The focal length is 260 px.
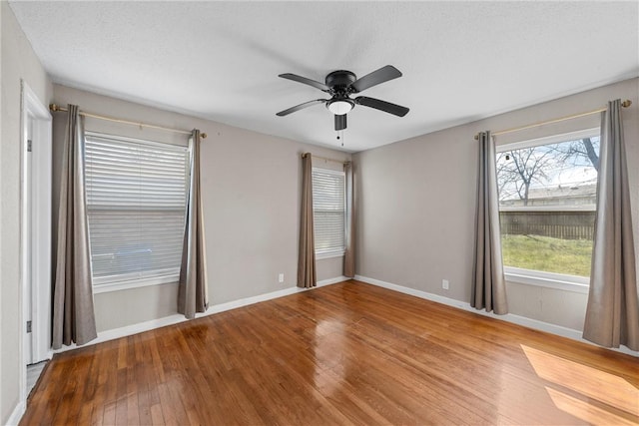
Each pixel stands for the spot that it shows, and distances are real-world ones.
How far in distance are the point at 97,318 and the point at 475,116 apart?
4.96m

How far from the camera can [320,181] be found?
472cm

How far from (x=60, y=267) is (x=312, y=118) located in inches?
118

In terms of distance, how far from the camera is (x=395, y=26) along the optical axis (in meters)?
1.71

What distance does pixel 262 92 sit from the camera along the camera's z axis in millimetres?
2639

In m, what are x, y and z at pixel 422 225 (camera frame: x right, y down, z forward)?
(1.64, 0.21, 4.07)

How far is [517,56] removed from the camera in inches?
80.6

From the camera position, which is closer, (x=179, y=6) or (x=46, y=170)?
(x=179, y=6)

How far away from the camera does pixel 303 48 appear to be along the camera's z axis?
192 centimetres

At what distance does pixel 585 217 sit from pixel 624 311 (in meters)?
0.92

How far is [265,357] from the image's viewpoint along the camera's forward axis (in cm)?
237

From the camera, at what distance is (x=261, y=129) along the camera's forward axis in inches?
148

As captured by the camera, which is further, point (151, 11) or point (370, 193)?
point (370, 193)

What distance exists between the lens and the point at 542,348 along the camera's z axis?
8.21 ft

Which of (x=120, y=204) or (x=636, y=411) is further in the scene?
(x=120, y=204)

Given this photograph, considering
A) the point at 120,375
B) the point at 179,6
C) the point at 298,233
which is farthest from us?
the point at 298,233

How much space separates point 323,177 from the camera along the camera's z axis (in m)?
4.77

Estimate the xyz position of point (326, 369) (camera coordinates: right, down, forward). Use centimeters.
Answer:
(6, 134, 219)

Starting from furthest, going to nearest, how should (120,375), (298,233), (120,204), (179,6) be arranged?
(298,233), (120,204), (120,375), (179,6)

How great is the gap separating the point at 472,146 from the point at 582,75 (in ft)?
4.06

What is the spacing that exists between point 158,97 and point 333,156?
116 inches

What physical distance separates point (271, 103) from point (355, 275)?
3578 millimetres

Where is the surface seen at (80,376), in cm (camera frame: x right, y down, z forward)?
(-196, 134, 209)
